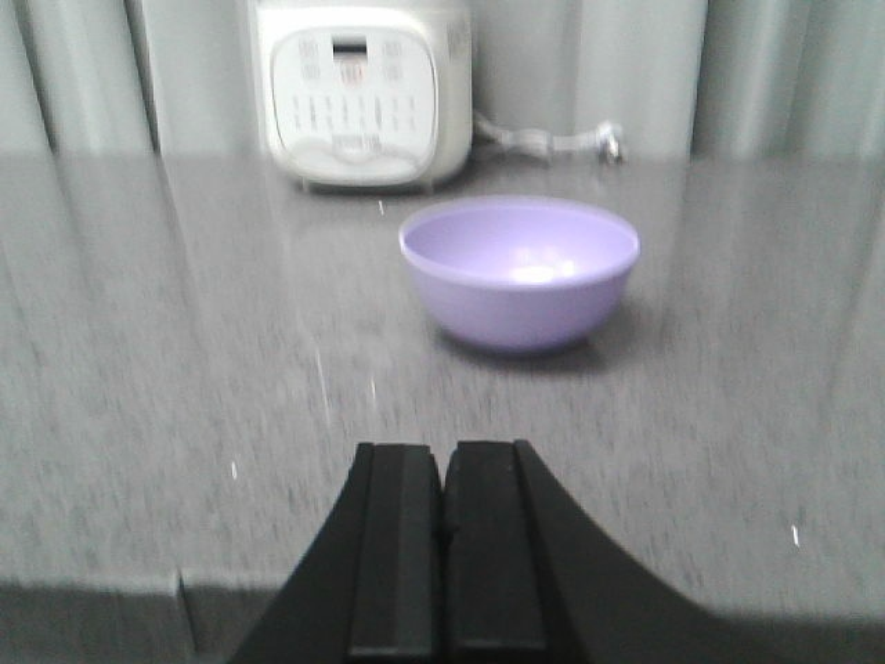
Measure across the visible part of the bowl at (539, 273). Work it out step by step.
Actual span ≈ 11.2 cm
Endpoints: (411, 273), (628, 273)
Span in pixels = 628 - 411 = 217 px
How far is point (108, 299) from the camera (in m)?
0.465
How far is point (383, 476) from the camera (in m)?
0.101
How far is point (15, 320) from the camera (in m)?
0.439
